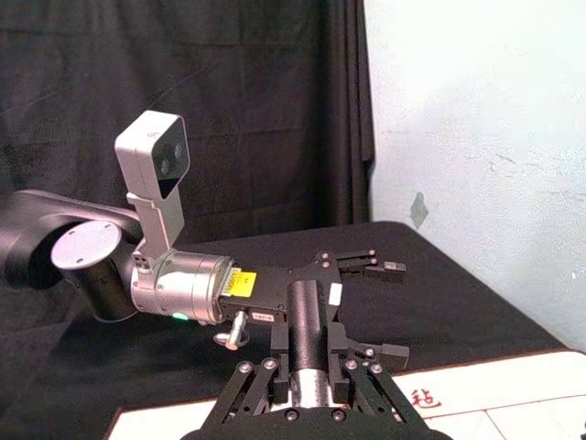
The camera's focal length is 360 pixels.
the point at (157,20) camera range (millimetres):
731
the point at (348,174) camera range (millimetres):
917
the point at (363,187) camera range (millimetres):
942
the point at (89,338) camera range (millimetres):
480
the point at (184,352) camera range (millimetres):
440
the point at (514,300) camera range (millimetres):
481
